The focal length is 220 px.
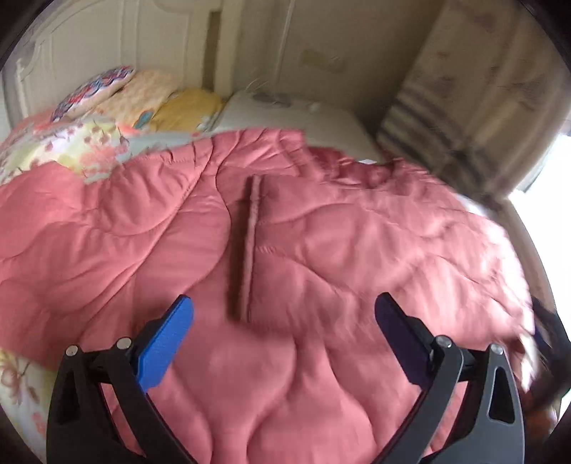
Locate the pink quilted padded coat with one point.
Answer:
(285, 250)

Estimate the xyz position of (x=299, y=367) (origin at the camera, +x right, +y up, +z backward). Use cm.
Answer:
(0.9, -7.9, -11.5)

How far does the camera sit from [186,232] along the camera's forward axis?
149mm

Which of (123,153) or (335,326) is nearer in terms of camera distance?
(335,326)

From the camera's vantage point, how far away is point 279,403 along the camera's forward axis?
0.099 meters

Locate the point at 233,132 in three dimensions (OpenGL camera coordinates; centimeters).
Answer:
(-5.7, 11.5, -22.4)

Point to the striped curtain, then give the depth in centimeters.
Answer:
[445,118], 50.3 centimeters

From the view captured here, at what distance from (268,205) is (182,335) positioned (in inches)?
4.43

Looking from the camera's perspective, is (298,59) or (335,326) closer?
(335,326)

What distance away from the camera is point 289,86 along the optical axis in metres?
0.771

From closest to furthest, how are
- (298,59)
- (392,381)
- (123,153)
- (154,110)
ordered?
(392,381), (123,153), (154,110), (298,59)

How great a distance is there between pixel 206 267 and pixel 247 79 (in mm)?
892

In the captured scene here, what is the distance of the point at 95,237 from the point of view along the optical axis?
0.114 meters

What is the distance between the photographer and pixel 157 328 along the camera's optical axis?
2.91 inches

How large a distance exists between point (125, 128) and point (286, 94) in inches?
29.33

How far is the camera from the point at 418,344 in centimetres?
6.4

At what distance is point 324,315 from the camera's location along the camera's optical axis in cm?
13.5

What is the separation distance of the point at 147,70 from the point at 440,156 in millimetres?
1124

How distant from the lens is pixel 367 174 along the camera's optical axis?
25.4cm
